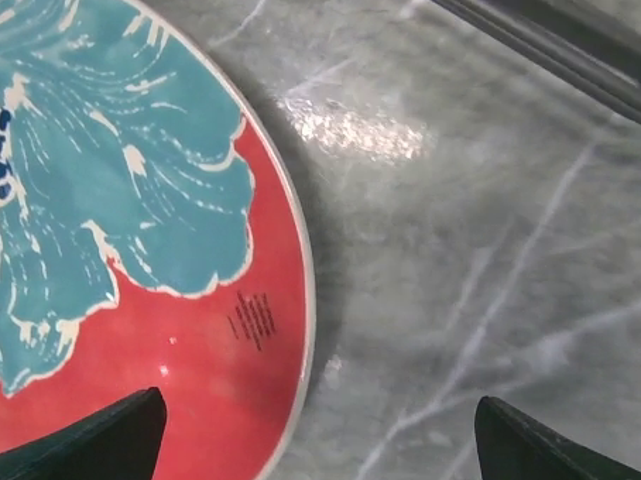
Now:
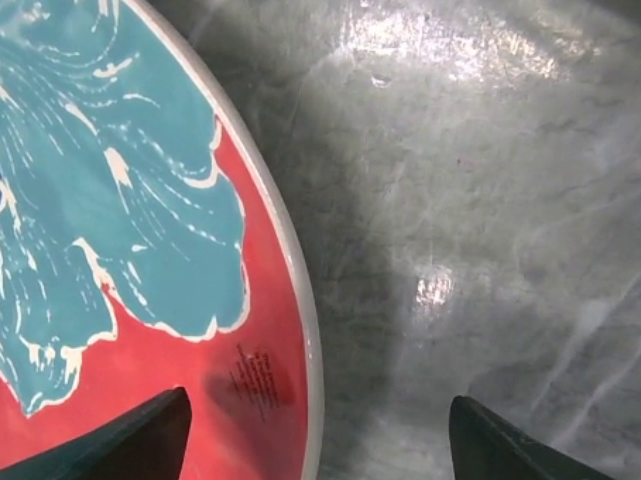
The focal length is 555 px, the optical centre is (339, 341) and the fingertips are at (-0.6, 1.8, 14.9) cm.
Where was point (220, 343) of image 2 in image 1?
[221, 294]
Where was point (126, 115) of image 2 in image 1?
[151, 119]
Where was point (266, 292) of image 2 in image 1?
[268, 244]
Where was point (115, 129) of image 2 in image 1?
[137, 130]
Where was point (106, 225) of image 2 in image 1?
[117, 208]
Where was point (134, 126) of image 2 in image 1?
[157, 127]
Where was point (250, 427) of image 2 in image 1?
[247, 362]
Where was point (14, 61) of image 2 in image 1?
[47, 78]
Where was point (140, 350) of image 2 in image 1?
[140, 313]
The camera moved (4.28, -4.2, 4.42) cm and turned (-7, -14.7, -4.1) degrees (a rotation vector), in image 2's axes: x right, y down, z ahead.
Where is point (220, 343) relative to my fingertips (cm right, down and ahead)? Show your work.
Same point in image 1: (221, 294)
Lens distortion: small
Corrected for the turn = (221, 294) rotated by (7, 14.7, 4.1) degrees = (370, 223)
Parallax in x = 370 - 220 = 150 px
Pixels from centre = 370 - 339 = 31 px
Depth = (focal length × move right - pixels from centre × move ahead) / parallax = (555 × 4.28 - 31 × 4.42) / 150 = (2375.4 - 137.02) / 150 = 2238.38 / 150 = 14.9 cm
Right of the camera = (x - centre x) × depth / focal length = (220 - 339) × 14.9 / 555 = -3.2 cm
Down from the camera = (y - centre y) × depth / focal length = (343 - 341) × 14.9 / 555 = 0.1 cm
From the fingertips = (right, down, depth) - fingertips = (-3.2, 0.1, 14.9) - (-0.6, 1.8, 14.9) = (-2.6, -1.7, 0.0) cm
Between the fingers? maybe
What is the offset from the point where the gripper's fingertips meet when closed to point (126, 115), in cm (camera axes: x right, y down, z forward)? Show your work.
Same point in image 1: (151, 119)
Lens distortion: small
Corrected for the turn = (151, 119) rotated by (7, 14.7, 4.1) degrees = (312, 41)
Parallax in x = 312 - 126 = 186 px
Pixels from centre = 312 - 339 = -27 px
Depth = (focal length × move right - pixels from centre × move ahead) / parallax = (555 × 4.28 - (-27) × 4.42) / 186 = (2375.4 - (-119.34)) / 186 = 2494.74 / 186 = 13.4 cm
Right of the camera = (x - centre x) × depth / focal length = (126 - 339) × 13.4 / 555 = -5.1 cm
Down from the camera = (y - centre y) × depth / focal length = (115 - 341) × 13.4 / 555 = -5.5 cm
From the fingertips = (right, down, depth) - fingertips = (-5.1, -5.5, 13.4) - (-0.6, 1.8, 14.9) = (-4.5, -7.3, -1.5) cm
Between the fingers? no
